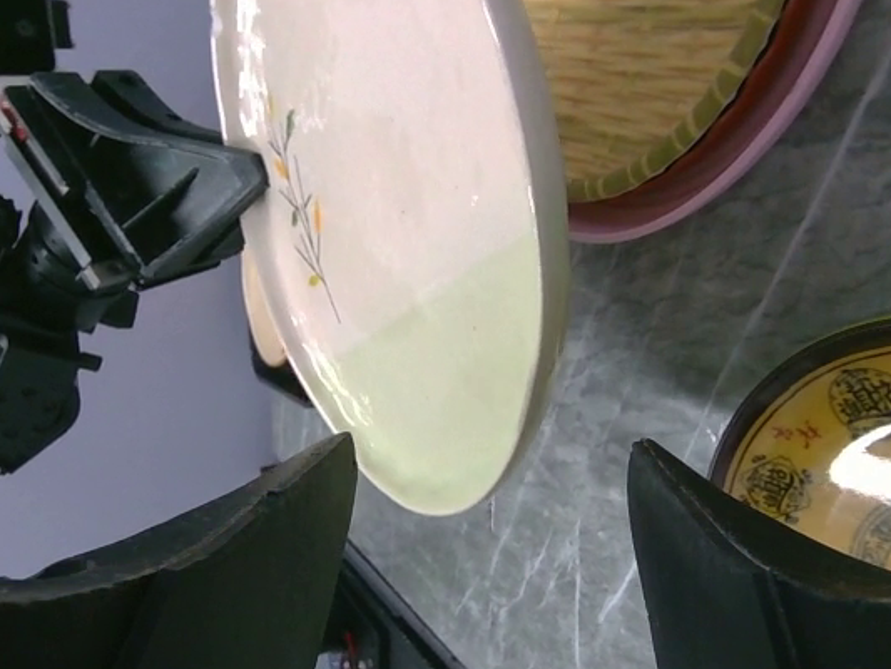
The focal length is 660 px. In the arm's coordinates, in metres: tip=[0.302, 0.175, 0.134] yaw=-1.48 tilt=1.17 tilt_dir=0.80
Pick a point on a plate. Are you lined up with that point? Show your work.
Plate: pixel (407, 234)
Spot straight below the gripper: (774, 411)
Offset right in the image ≈ -0.055 m
Offset up in the image ≈ 0.053 m
Image right, in the arm's axes = (cos(yaw), sin(yaw)) = (cos(-1.48), sin(-1.48)) = (0.091, -0.996)
Image up, in the arm's axes = (-sin(yaw), cos(yaw)) = (0.996, 0.091)
Move = offset right × image right + offset up × image up = -0.055 × (0.091, -0.996) + 0.053 × (0.996, 0.091) = (0.048, 0.060) m
Goal = tip + move = (0.302, 0.175) + (0.048, 0.060) = (0.350, 0.235) m
Length of the move = √(0.048² + 0.060²) = 0.077 m
Lined up (within 0.02 m)? 0.077 ≥ 0.02, so no
